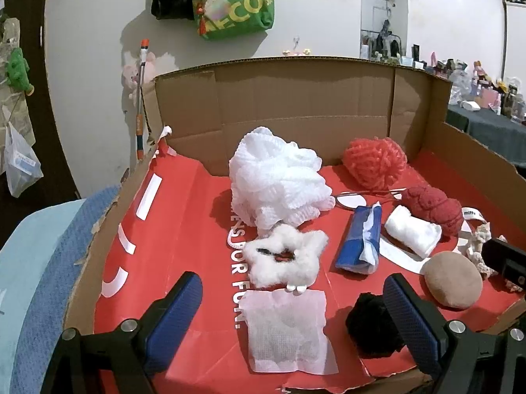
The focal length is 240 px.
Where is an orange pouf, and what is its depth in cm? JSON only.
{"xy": [374, 162], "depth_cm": 23.6}
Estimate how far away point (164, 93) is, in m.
0.212
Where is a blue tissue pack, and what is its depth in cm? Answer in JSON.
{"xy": [360, 243], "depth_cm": 16.9}
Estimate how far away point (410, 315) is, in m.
0.079
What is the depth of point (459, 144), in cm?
24.1
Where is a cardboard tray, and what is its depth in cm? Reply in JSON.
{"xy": [305, 100], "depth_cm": 25.2}
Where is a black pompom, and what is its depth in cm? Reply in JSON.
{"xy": [372, 327], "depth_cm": 11.2}
